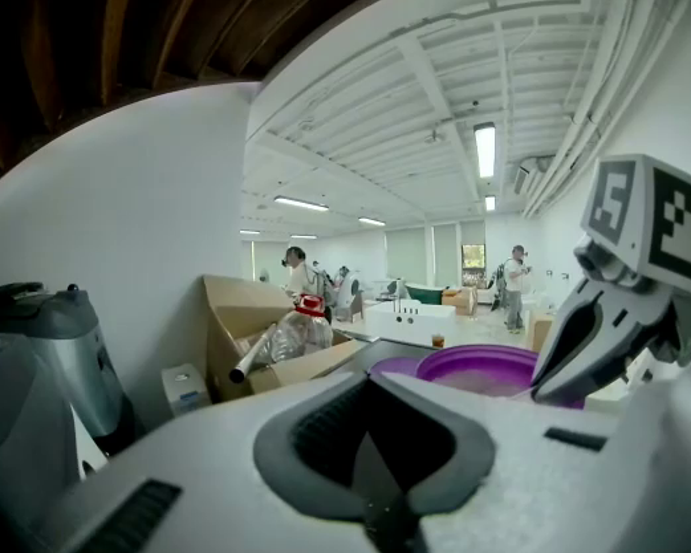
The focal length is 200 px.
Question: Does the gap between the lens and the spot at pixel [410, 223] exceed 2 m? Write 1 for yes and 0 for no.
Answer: 1

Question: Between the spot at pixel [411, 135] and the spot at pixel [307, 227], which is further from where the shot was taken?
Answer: Between the spot at pixel [307, 227] and the spot at pixel [411, 135], the greater distance from the camera belongs to the spot at pixel [307, 227].

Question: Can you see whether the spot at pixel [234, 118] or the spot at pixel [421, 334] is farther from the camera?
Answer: Of the spot at pixel [234, 118] and the spot at pixel [421, 334], the camera is farther from the spot at pixel [421, 334].

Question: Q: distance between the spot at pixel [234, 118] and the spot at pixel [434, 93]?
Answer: Straight-line distance, the spot at pixel [234, 118] to the spot at pixel [434, 93]: 1.44 m.

